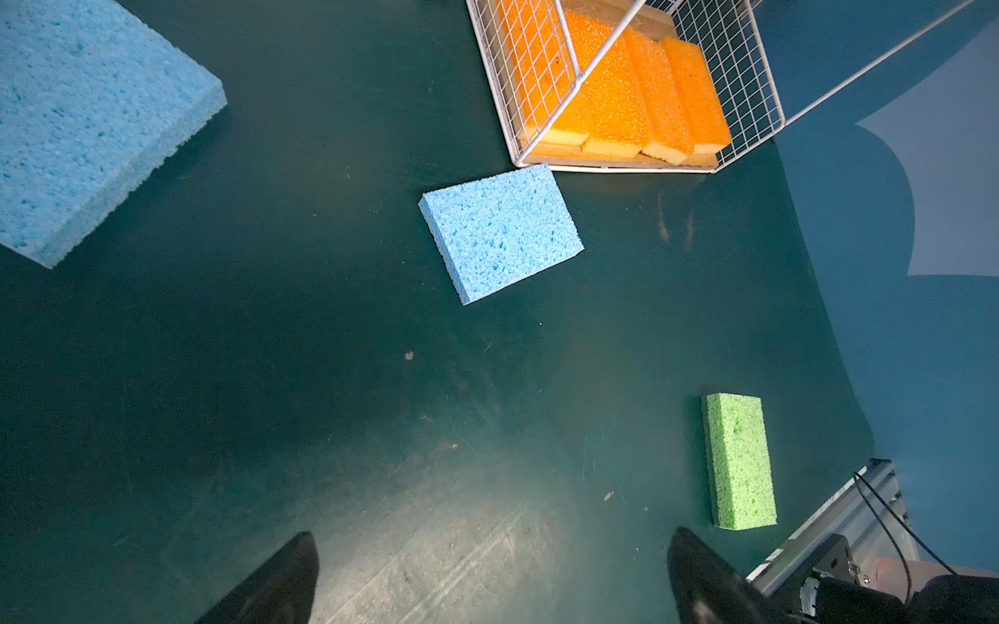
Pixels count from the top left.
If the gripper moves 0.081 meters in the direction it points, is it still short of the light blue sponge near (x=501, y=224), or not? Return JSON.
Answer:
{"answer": true}
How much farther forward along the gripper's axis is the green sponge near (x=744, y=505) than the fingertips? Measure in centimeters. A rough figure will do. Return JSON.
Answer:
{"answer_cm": 16}
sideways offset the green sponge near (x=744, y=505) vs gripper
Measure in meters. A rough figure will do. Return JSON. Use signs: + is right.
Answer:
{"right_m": 0.23}
